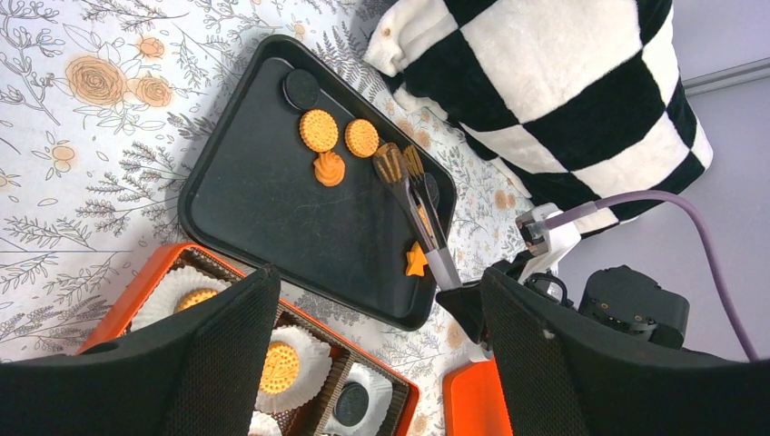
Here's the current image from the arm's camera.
- If you crop this photo from the top edge downward, is the round cookie at (281, 361) the last of the two to be cut away, compared with the orange cookie at (319, 132)?
- Yes.
- If you crop this photo a little at a time from the top edge, which of the orange cookie at (319, 132) or the round cookie at (281, 361) gets cut off first?
- The orange cookie.
